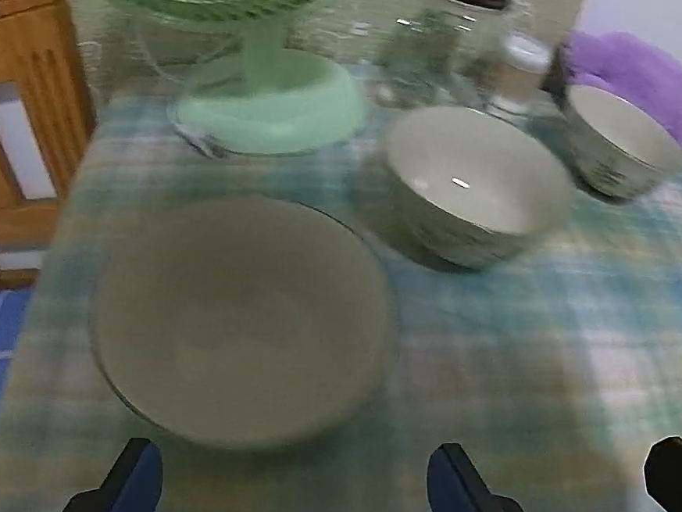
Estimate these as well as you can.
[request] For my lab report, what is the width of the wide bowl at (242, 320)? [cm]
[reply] Roughly 12.3 centimeters
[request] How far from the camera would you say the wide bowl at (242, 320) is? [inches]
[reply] Roughly 9.1 inches
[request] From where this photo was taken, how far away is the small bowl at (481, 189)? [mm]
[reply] Roughly 308 millimeters
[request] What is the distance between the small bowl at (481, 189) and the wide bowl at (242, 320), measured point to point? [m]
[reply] Roughly 0.196 meters
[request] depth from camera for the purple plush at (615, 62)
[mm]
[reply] Roughly 384 millimeters
